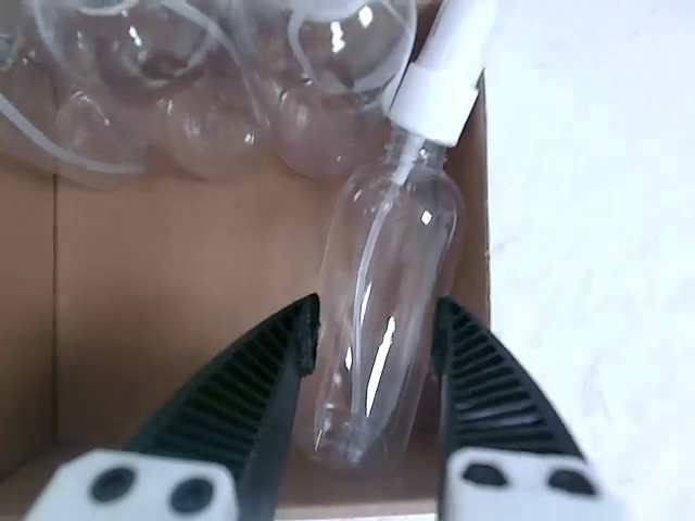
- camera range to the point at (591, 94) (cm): 21
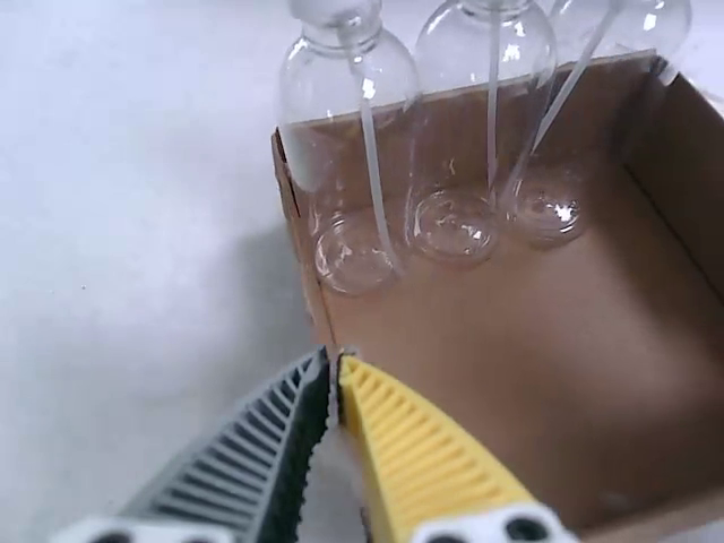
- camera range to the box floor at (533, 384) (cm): 17
